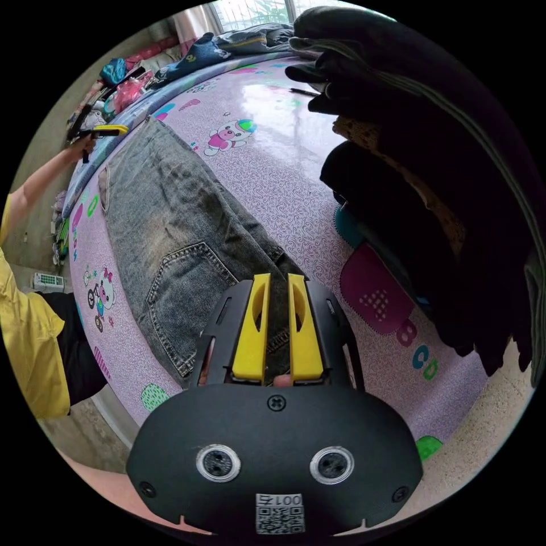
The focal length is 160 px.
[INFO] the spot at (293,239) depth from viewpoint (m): 0.211
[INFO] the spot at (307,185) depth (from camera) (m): 0.220
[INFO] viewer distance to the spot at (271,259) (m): 0.184
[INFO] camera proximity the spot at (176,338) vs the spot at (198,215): spot at (176,338)
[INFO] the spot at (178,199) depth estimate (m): 0.222
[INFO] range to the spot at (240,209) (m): 0.209
